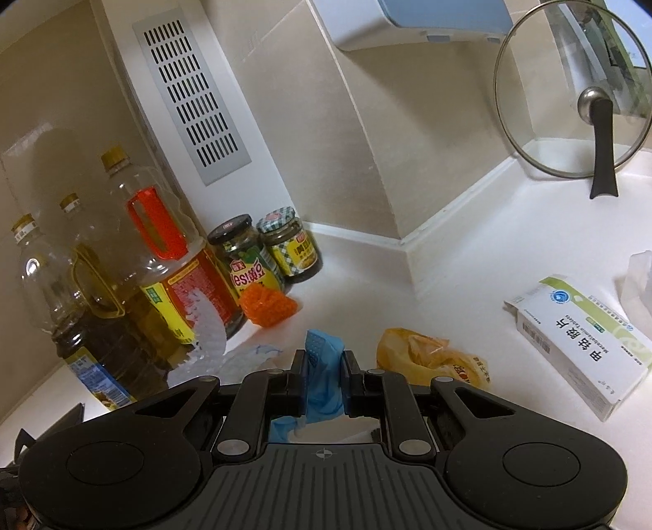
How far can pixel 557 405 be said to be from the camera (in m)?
0.16

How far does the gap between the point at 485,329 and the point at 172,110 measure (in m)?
0.47

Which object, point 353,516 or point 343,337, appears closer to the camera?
point 353,516

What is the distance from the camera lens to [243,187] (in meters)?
0.45

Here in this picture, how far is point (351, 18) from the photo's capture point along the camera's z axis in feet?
0.65

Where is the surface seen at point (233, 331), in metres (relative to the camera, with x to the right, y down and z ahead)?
(-0.127, 0.090, 0.409)

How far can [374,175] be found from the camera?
0.992 feet

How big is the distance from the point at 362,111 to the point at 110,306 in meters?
0.34

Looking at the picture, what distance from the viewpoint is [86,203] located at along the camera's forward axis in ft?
1.38

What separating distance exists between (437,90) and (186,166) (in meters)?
0.35

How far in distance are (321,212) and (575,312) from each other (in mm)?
340

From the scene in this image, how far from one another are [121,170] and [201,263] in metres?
0.16

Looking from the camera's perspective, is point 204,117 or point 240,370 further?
point 204,117

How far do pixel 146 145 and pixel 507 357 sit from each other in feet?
2.00

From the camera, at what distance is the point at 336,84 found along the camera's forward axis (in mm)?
263

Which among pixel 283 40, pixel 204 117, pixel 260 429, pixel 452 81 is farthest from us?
pixel 204 117

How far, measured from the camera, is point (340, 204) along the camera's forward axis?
0.39m

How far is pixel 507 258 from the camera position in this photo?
32.2cm

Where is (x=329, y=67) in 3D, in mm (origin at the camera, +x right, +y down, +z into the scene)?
(4, -190, 254)

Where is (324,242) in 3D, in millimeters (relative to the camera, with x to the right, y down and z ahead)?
(-2, -32, 453)

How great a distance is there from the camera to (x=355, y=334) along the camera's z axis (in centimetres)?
31.8

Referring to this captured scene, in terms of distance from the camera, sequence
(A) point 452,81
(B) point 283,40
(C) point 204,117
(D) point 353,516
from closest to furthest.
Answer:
(D) point 353,516
(B) point 283,40
(A) point 452,81
(C) point 204,117

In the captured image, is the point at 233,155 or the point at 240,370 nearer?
the point at 240,370
